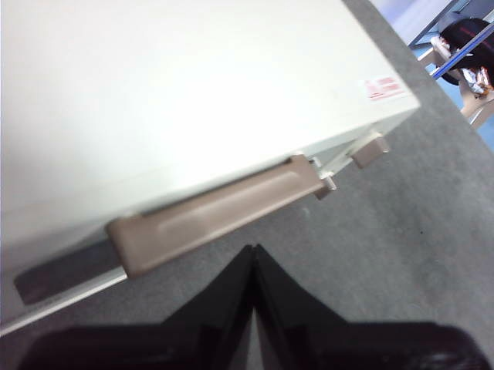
1. Find: distance between gripper tips and the handle located at (x=213, y=214). Answer in centimetres.
5.5 cm.
